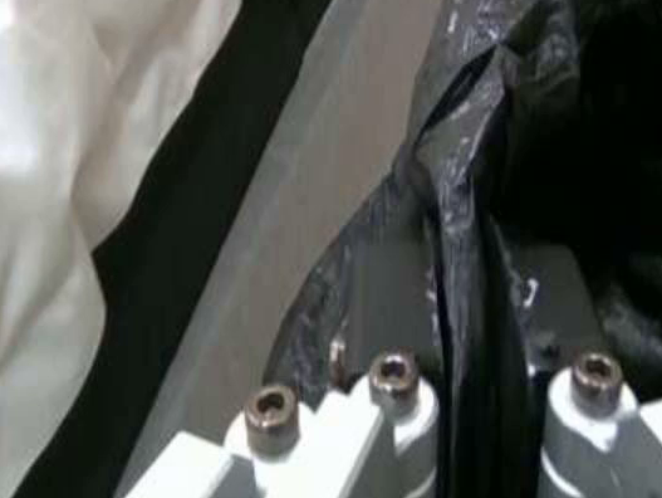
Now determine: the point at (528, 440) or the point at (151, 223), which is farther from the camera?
The point at (151, 223)
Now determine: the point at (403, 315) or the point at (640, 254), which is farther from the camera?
The point at (640, 254)
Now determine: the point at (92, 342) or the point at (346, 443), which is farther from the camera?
The point at (92, 342)
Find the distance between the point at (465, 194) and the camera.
11.2 centimetres
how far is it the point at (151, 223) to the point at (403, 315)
34.5 centimetres
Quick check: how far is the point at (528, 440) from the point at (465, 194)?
3.6 centimetres
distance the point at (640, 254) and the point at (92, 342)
24.2 centimetres
